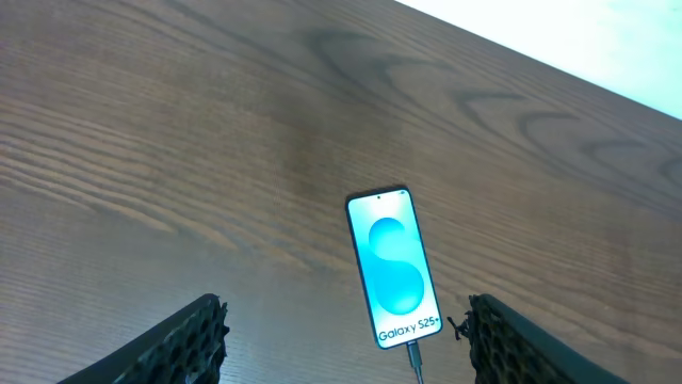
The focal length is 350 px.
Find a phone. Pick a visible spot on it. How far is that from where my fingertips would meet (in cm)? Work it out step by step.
Where the fingertips would meet: pixel (340, 315), depth ≈ 9.5 cm
Phone: pixel (401, 299), depth ≈ 35.9 cm
Forward = object depth − fingertip depth = 35.9 − 9.5 = 26.4 cm
Right of the fingertips ≈ 6.0 cm
Down from the fingertips ≈ 7.7 cm
Distance = √(forward² + right² + down²) = √(26.4² + 6.0² + 7.7²) = 28.1 cm
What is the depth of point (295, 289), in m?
0.345
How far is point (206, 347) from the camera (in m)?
0.091
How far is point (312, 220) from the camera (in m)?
0.363
